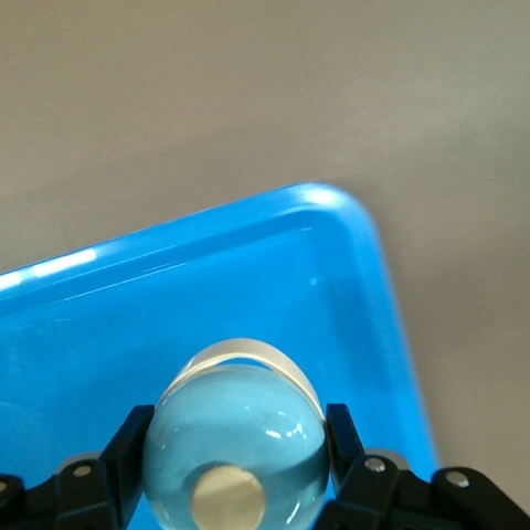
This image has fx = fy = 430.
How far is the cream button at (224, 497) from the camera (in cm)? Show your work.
True size ≈ 2.0 cm
Opposite edges: (192, 497), (265, 497)
Size in the image = 265 - 192 = 73 px
Distance from the camera = focal length * true size / size in the image = 430 * 2.0 / 73 = 11.8 cm
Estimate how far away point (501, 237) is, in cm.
25.6
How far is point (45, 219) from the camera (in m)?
0.254
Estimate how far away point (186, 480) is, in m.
0.120
